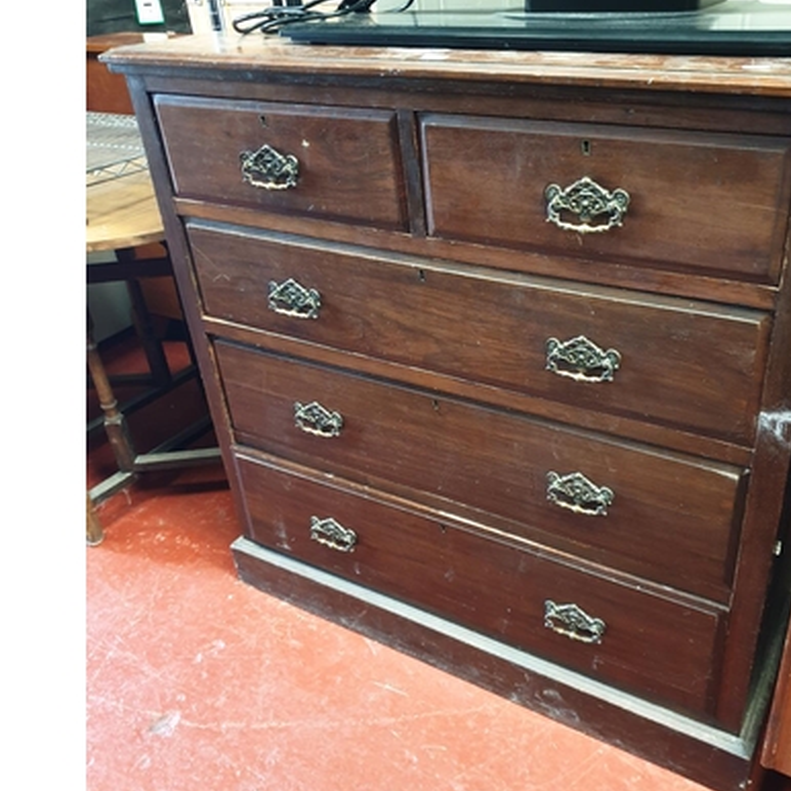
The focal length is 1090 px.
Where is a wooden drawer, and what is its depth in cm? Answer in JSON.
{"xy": [501, 326], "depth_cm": 160.3}
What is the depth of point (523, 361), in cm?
160.9
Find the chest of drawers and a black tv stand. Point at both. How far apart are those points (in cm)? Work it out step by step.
Chest of drawers: pixel (513, 351), depth: about 161.1 cm
Black tv stand: pixel (605, 29), depth: about 151.3 cm
Difference in the image plane: about 46.0 cm
Depth difference = 161.1 - 151.3 = 9.8 cm
Straight-line distance = sqrt(difference in the image plane^2 + depth difference^2) = sqrt(46.0^2 + 9.8^2) = 47.0 cm
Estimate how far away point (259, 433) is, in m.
2.019
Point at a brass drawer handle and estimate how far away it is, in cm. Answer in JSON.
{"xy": [587, 205], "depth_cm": 143.9}
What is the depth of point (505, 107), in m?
1.444
